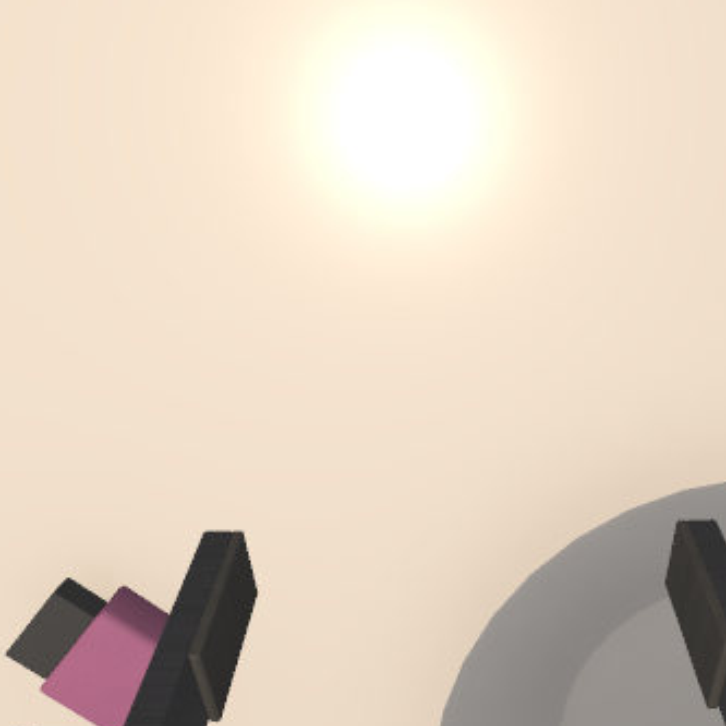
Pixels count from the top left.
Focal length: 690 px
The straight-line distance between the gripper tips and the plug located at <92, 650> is 111 millimetres.
